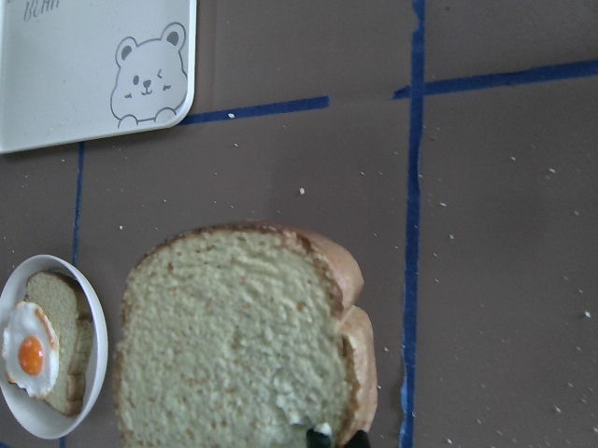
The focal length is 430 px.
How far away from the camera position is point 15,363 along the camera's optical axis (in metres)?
0.497

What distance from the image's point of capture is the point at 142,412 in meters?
0.155

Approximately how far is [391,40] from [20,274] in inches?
18.92

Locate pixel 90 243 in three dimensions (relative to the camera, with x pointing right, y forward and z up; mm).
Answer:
(-242, 497, -24)

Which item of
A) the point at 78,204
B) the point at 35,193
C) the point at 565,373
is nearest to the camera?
the point at 565,373

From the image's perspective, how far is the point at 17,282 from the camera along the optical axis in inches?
20.13

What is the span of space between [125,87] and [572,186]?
1.442ft

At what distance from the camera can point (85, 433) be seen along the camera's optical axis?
1.581 ft

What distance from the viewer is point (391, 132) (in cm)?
33.1

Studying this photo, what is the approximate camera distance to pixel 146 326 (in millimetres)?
161

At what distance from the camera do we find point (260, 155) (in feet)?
1.278

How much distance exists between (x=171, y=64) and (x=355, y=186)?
24.5 centimetres

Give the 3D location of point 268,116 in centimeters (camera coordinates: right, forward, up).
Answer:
(-2.8, 38.7, 9.6)

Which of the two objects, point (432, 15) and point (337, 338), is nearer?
point (337, 338)

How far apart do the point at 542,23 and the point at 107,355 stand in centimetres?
49.4

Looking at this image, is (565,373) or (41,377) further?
(41,377)

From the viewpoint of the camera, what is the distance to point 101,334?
17.95 inches

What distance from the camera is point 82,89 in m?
0.517

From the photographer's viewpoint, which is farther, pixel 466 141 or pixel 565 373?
pixel 466 141

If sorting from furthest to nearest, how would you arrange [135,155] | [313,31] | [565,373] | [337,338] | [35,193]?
1. [35,193]
2. [135,155]
3. [313,31]
4. [565,373]
5. [337,338]

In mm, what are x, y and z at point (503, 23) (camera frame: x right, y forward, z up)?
(140, 298, 138)

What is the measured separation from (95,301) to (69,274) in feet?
0.197

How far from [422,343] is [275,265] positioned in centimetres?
20.6
